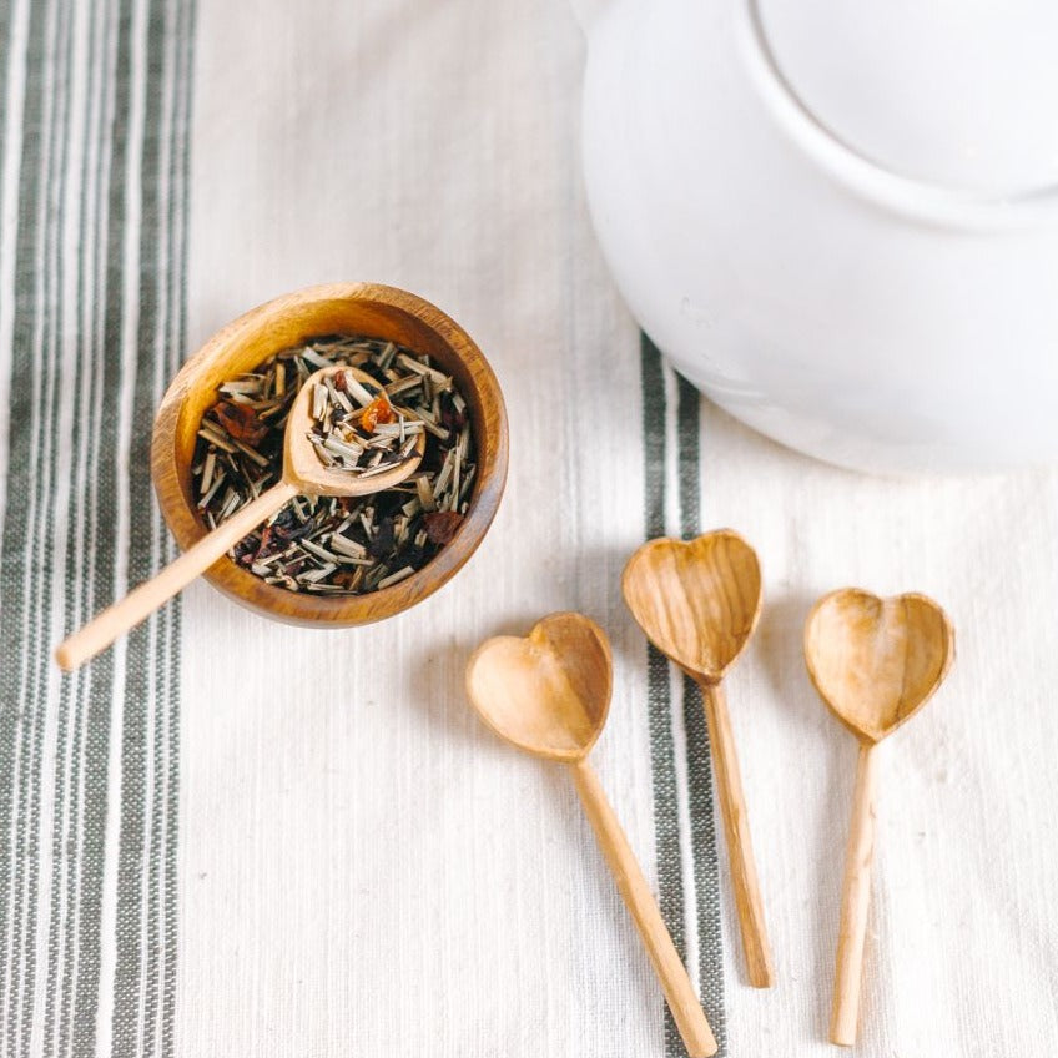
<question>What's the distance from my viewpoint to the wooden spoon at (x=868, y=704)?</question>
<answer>445 millimetres</answer>
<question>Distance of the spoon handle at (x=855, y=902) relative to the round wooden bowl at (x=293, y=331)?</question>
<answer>178 millimetres</answer>
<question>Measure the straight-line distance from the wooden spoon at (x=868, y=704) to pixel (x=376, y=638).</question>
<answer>114 millimetres</answer>
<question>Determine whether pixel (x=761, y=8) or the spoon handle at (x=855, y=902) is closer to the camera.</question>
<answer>pixel (x=761, y=8)</answer>
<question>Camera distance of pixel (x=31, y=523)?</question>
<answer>465 millimetres</answer>
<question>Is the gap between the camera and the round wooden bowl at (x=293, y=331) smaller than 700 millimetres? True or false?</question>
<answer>true</answer>
